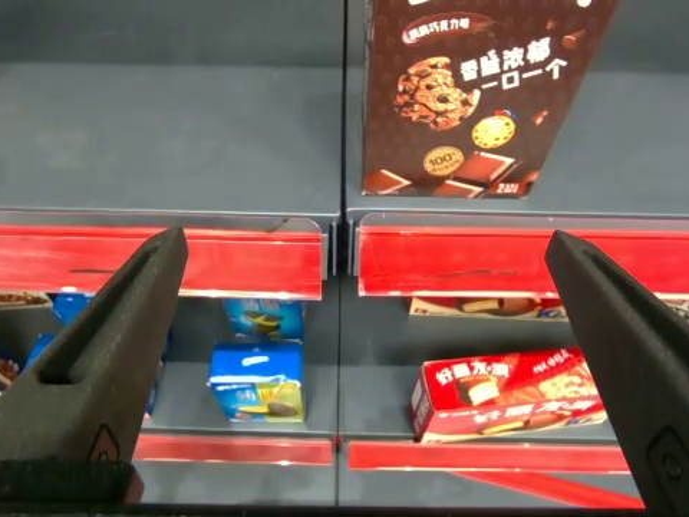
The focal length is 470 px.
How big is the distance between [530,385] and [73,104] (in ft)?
1.610

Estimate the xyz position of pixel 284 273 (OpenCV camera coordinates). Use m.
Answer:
(-0.033, 0.008, 0.257)

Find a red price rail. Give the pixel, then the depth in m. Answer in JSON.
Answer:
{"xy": [238, 259], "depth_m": 0.254}

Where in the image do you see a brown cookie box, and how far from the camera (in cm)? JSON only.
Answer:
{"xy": [483, 88], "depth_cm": 19.9}

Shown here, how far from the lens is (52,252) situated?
0.823 ft

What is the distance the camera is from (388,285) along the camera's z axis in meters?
0.258

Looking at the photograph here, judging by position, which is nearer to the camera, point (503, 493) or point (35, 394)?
point (35, 394)

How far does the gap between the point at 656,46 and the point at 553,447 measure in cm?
45.6

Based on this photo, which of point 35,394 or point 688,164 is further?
point 688,164

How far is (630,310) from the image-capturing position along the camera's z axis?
95mm

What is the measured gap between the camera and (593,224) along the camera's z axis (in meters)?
0.247

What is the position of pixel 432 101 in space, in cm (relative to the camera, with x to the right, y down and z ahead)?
(3.8, -6.9, 20.5)

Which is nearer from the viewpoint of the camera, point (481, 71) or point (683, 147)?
point (481, 71)

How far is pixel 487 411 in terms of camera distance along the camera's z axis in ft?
1.649

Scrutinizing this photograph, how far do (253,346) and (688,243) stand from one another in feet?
1.311

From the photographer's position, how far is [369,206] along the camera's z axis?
251mm

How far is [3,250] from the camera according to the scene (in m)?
0.250

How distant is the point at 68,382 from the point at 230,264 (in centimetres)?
17.9

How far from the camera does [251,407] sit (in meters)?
0.548
